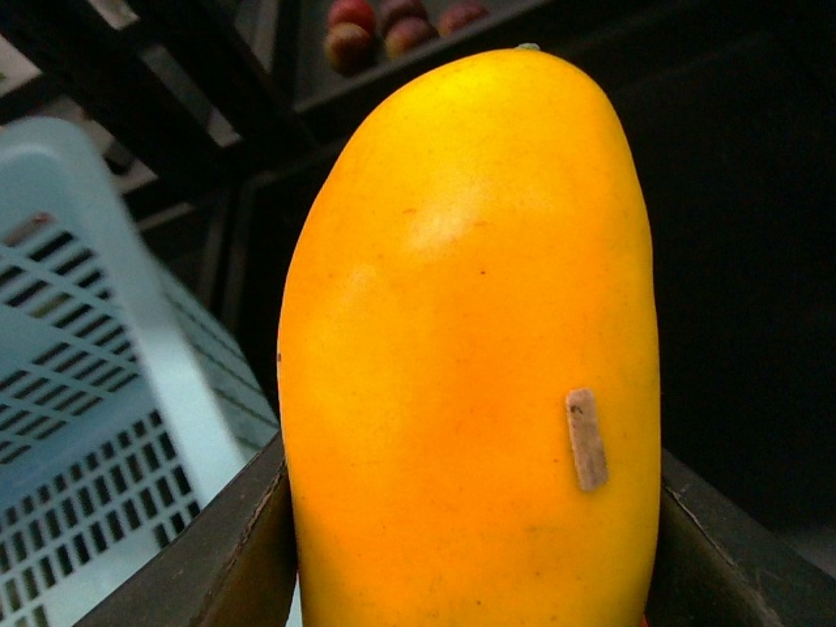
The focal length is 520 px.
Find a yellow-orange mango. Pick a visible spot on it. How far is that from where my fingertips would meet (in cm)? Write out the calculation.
Where the fingertips would meet: pixel (459, 436), depth ≈ 10.0 cm
Yellow-orange mango: pixel (470, 338), depth ≈ 6.4 cm
Forward = object depth - fingertip depth = 6.4 - 10.0 = -3.6 cm
Right of the fingertips ≈ -0.1 cm
Down from the fingertips ≈ -2.0 cm
Total distance = √(forward² + right² + down²) = √((-3.6)² + (-0.1)² + (-2.0)²) = 4.1 cm
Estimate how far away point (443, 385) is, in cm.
6.4
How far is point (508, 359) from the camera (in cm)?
6.4
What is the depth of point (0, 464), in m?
0.365
